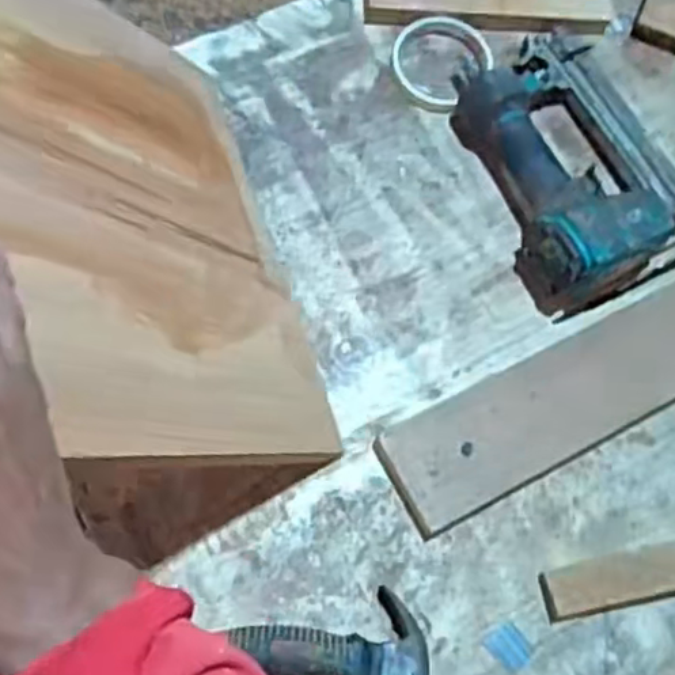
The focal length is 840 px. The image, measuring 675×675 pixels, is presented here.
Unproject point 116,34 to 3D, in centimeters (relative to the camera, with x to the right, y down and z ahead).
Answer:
(-15.7, -21.5, 59.1)

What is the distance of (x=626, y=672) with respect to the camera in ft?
2.013

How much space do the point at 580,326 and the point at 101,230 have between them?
0.393 meters

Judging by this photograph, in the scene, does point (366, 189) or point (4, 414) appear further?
point (366, 189)

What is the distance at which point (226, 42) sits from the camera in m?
0.750

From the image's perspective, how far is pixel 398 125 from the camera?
747mm

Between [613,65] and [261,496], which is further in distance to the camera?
[613,65]

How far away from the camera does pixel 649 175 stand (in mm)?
731

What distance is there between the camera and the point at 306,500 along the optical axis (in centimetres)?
62.5

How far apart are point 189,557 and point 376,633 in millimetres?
143

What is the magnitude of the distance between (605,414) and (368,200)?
0.846 feet

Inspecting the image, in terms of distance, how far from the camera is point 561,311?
699 millimetres

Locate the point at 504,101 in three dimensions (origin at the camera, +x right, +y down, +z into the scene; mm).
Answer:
(139, -197, 716)

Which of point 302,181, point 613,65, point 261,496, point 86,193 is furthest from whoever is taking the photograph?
point 613,65

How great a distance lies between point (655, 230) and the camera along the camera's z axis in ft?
2.223

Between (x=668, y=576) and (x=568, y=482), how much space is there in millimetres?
96

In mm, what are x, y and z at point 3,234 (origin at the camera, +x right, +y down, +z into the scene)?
(-163, -50, 403)

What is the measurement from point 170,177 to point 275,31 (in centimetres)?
25.4

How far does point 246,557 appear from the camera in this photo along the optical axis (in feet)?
1.987

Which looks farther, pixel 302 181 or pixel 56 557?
pixel 302 181

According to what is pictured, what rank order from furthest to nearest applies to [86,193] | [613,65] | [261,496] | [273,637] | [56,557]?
[613,65]
[261,496]
[273,637]
[86,193]
[56,557]

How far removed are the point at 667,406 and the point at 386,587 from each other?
0.270 meters

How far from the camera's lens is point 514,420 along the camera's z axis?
2.155ft
